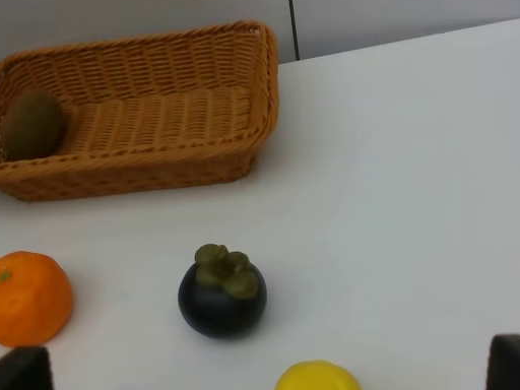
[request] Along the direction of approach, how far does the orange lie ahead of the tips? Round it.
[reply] 29cm
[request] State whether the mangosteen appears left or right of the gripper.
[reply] Left
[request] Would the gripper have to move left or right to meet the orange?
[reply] Left
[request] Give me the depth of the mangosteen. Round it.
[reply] 41cm
